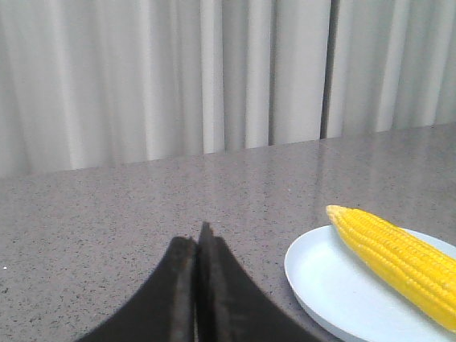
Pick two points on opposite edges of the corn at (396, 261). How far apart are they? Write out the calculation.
Actual size ≈ 4.9 cm
Edge pixels: (383, 279), (416, 238)
Size in the image = sqrt((416 - 383)^2 + (279 - 238)^2) = 53 px
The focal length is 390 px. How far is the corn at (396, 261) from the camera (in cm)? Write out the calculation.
Distance = focal length * actual size / size in the image = 390 * 4.9 / 53 = 36.1 cm
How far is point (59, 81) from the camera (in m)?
0.64
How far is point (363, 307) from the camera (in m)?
0.35
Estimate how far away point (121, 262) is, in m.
0.42
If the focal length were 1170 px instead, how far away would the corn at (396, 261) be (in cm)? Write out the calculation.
Distance = focal length * actual size / size in the image = 1170 * 4.9 / 53 = 108.2 cm
